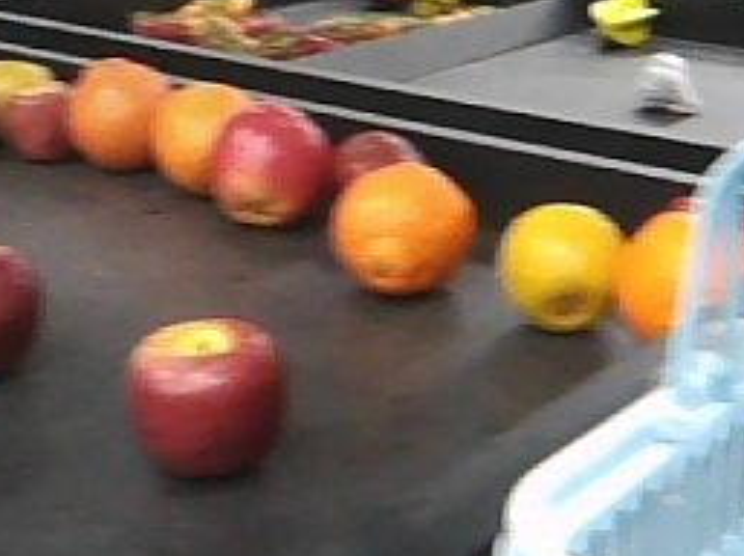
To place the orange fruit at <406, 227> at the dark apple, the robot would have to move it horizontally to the left in the image.
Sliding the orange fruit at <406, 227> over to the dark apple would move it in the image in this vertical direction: down.
